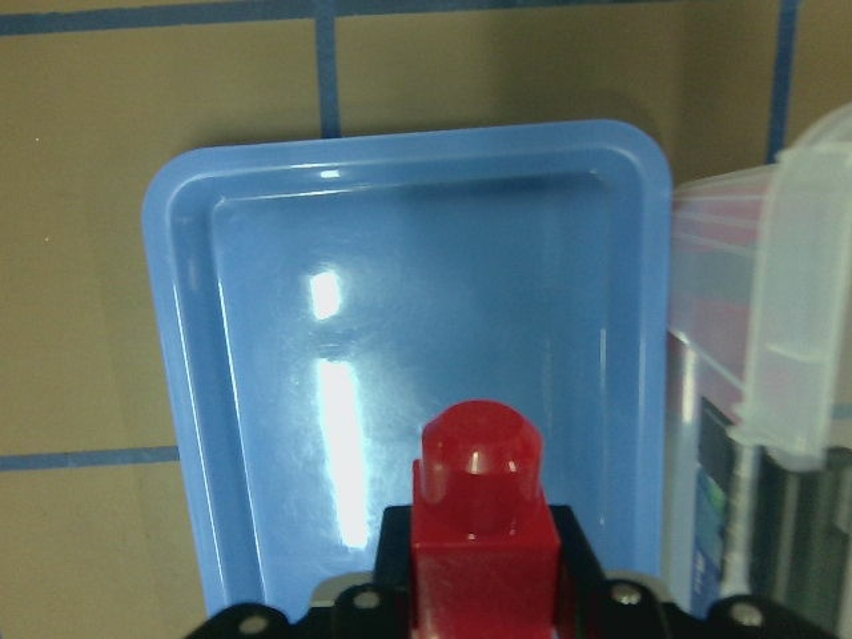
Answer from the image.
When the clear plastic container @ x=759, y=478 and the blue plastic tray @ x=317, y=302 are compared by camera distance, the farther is the blue plastic tray.
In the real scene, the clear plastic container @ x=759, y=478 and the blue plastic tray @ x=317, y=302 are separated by nine inches, point to point.
